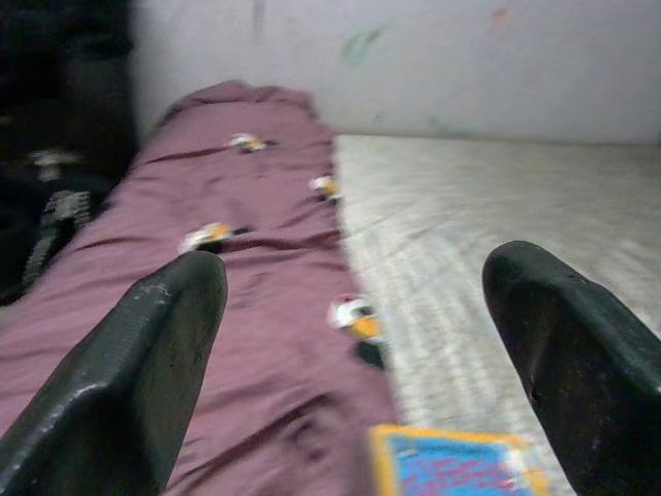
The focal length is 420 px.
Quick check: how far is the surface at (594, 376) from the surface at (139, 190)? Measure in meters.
about 0.909m
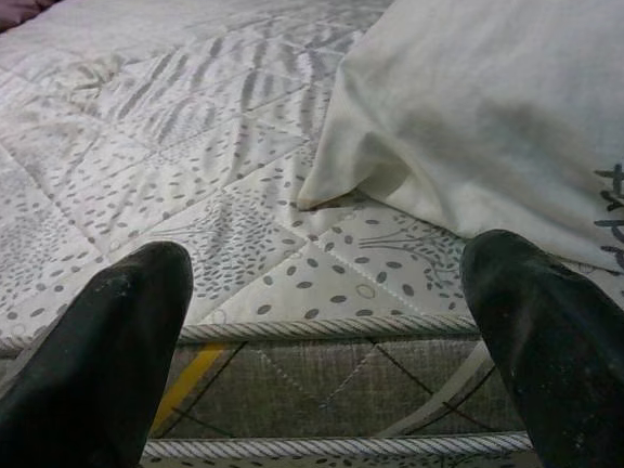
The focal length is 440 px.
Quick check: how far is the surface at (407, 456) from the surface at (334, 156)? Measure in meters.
about 0.196m
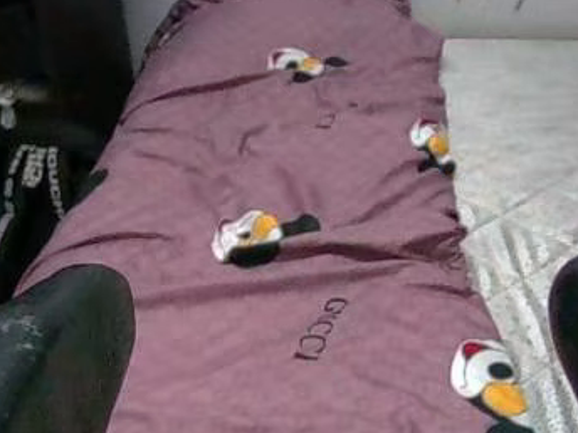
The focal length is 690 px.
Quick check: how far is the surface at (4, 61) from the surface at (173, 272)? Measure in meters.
about 0.598m
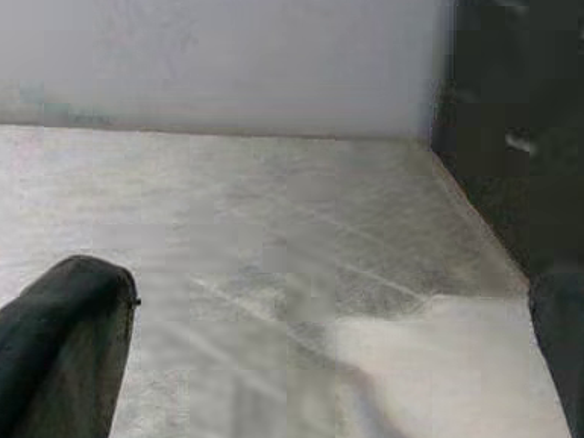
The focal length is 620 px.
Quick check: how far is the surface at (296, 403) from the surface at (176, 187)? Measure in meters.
about 0.538m
